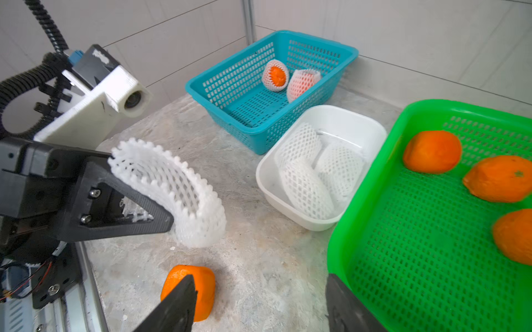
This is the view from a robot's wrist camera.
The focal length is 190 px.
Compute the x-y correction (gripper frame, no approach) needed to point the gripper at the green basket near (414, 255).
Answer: 23.7 cm to the right; 13.9 cm down
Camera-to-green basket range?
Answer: approx. 28.4 cm
